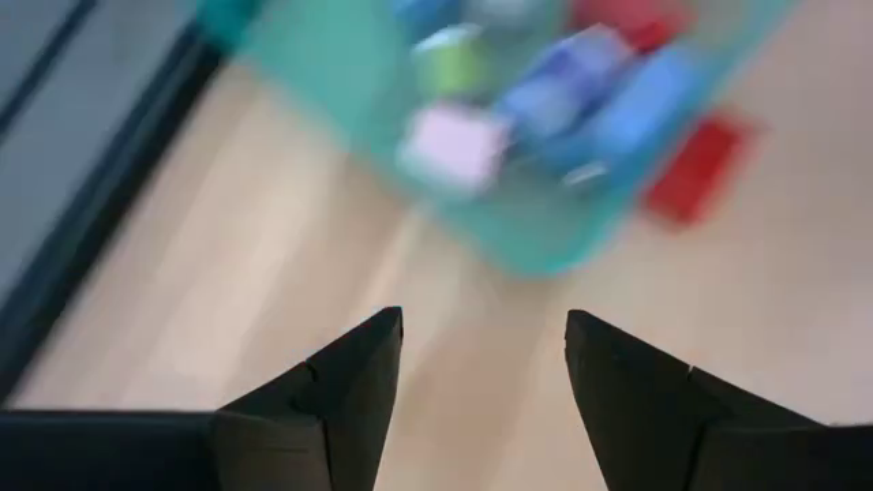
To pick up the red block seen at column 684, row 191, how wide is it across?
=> 1.1 inches.
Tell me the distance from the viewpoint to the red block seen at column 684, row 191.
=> 9.2 inches.
